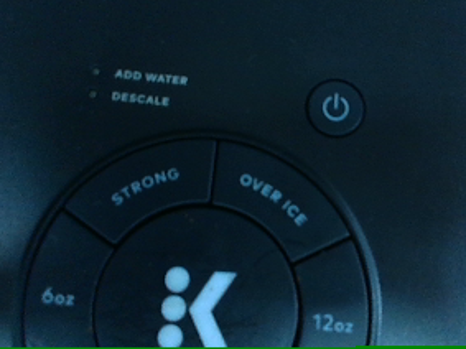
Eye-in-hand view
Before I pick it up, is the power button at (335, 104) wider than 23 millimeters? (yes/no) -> no
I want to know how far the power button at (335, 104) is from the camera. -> roughly 105 millimeters
